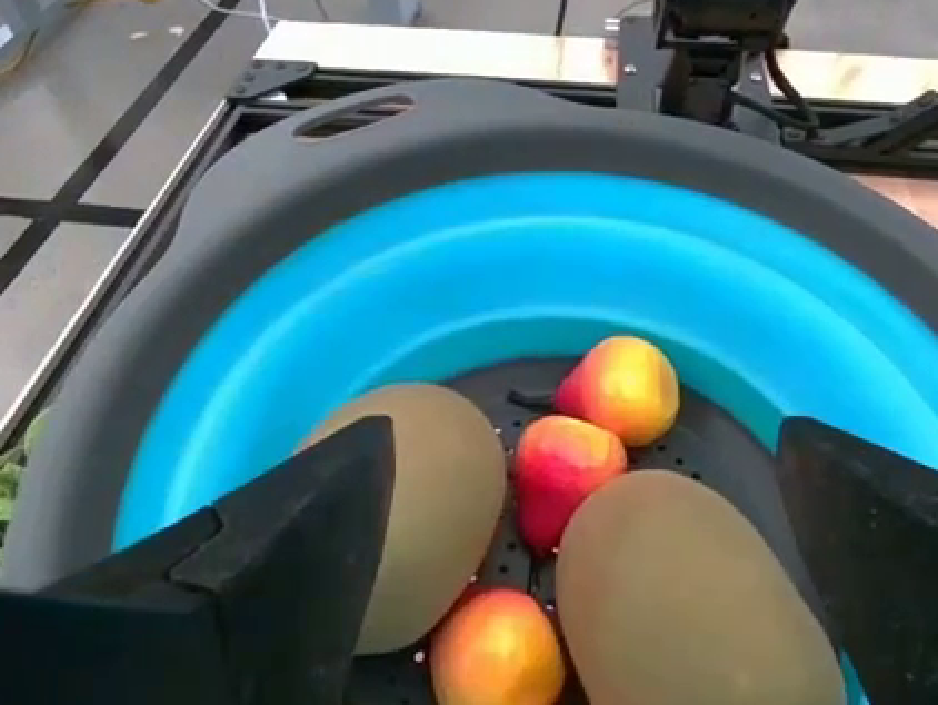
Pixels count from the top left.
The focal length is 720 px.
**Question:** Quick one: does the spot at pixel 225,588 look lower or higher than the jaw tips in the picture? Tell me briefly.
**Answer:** The spot at pixel 225,588 is lower in the picture.

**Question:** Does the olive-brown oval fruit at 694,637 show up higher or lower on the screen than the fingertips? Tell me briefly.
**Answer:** The olive-brown oval fruit at 694,637 is lower in the camera image.

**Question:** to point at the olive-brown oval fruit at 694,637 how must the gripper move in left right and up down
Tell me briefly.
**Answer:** 2.2 centimeters right and 4.7 centimeters down should do it.

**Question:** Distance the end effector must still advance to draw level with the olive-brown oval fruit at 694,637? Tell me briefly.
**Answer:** 1.3 centimeters ahead.

